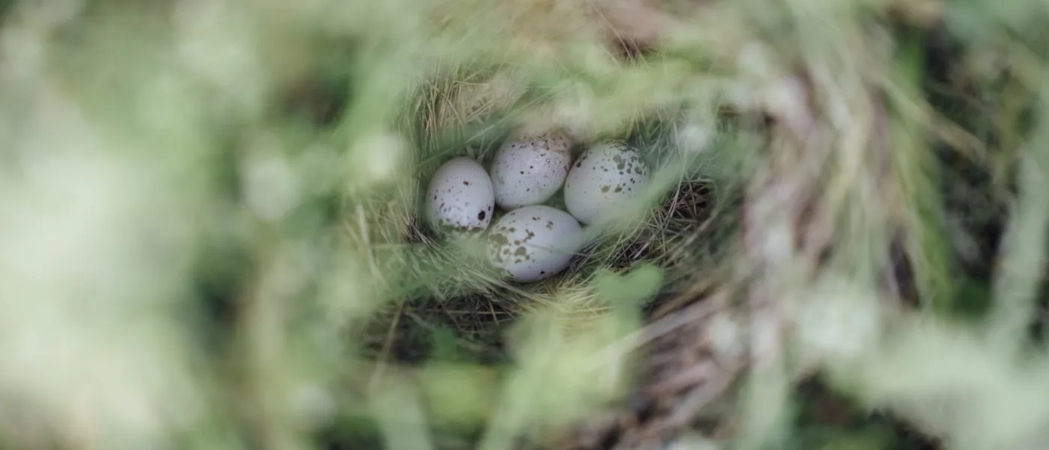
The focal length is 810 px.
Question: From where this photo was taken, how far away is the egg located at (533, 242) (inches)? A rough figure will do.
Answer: That's 6 in.

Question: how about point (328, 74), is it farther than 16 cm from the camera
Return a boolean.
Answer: false

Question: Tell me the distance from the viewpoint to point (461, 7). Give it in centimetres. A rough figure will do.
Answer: Maybe 14 cm.

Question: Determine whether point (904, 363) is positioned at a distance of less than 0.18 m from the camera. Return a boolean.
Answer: true

